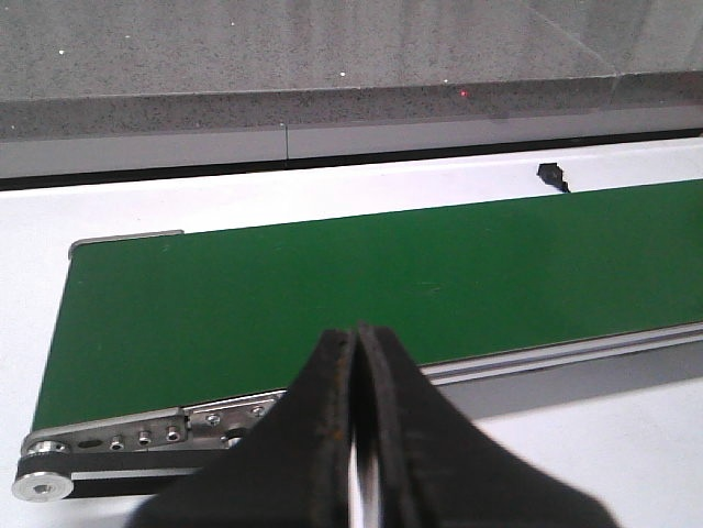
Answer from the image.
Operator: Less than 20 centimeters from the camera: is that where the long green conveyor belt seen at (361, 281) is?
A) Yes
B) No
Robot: B)
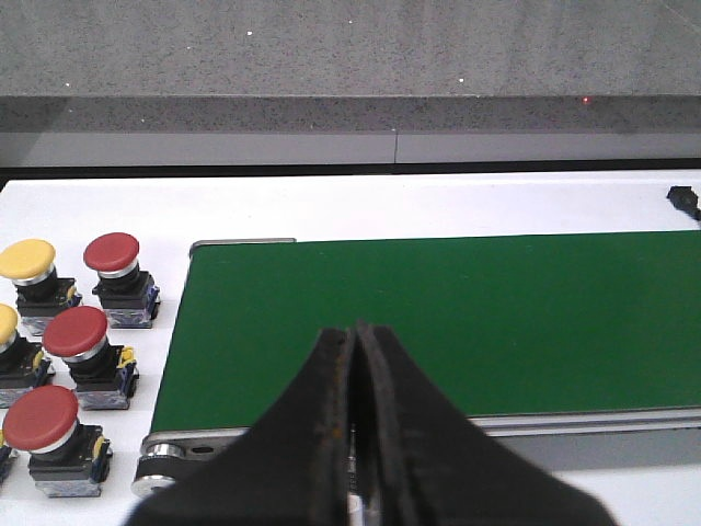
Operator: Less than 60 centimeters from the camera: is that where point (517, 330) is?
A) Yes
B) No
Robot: A)
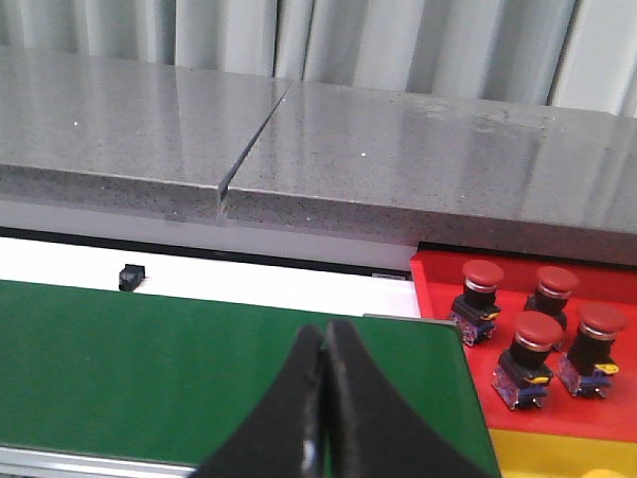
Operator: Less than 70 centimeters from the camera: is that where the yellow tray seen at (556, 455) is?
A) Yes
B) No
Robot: A)
